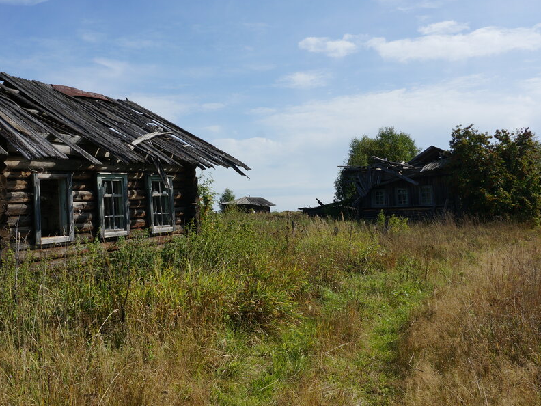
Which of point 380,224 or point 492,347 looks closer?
point 492,347

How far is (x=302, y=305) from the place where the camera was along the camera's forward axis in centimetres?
773

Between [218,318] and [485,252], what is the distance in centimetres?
869

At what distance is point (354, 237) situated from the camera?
44.0 feet

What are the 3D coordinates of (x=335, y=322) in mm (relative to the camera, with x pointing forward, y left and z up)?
(6821, -881, -1671)

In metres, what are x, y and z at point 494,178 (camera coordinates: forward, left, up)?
(21.70, -9.67, 1.08)

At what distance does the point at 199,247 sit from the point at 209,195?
8.15 m

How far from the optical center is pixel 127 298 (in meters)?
5.30

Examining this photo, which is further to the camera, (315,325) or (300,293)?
(300,293)

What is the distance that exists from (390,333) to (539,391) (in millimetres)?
2499

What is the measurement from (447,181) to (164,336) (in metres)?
20.9

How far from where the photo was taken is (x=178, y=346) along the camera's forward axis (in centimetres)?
505

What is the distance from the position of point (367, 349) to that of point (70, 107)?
30.6 feet

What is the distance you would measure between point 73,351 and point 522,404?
12.7ft

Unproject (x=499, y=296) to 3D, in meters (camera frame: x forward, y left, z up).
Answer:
(6.95, -3.13, -1.28)

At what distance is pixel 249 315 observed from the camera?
265 inches

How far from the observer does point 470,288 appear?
781 cm

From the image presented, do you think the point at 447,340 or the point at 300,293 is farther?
the point at 300,293

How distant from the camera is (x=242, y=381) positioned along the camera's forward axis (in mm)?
5134

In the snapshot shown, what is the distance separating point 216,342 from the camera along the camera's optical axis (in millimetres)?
5665

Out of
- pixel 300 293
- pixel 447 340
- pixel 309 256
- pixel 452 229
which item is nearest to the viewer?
pixel 447 340

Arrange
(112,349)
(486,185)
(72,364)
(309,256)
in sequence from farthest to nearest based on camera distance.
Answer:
(486,185), (309,256), (112,349), (72,364)

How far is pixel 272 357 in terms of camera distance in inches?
226
